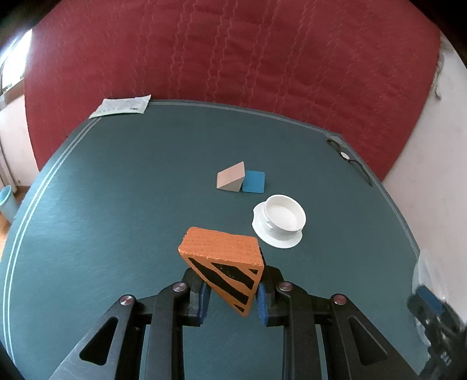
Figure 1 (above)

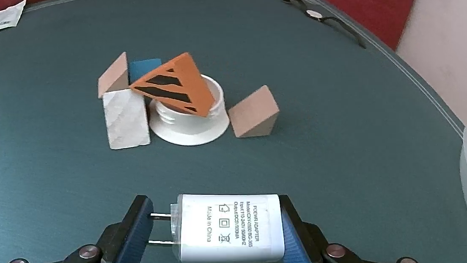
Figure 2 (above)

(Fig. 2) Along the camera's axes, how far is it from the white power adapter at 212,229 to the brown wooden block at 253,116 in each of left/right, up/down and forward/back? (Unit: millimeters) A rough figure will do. right 31, then up 51, then forward 94
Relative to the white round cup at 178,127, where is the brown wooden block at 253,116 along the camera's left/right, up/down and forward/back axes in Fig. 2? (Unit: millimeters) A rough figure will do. right 55, then up 9, then forward 10
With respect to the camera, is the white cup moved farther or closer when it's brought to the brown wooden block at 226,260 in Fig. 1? closer
